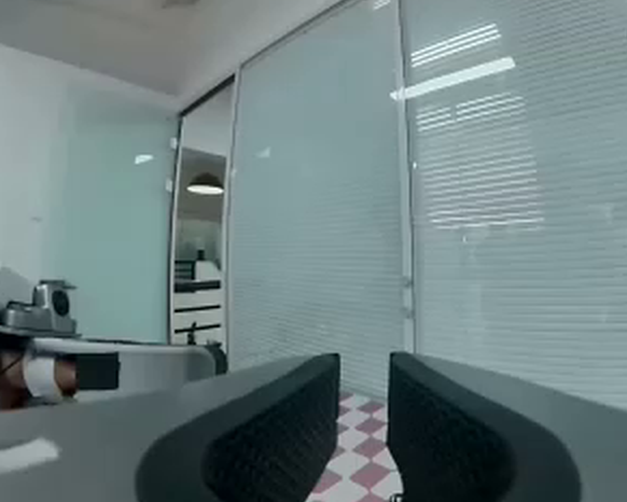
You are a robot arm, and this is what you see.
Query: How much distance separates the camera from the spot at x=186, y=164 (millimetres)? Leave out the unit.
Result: 2713
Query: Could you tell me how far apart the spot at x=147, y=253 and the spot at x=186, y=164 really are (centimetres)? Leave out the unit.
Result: 80.6
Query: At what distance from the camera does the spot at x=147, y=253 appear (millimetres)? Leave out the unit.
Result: 2678
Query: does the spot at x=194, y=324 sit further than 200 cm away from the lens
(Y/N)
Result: Y
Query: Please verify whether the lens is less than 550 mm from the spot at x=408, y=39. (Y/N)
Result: N
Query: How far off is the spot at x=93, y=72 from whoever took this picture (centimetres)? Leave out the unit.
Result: 229.2
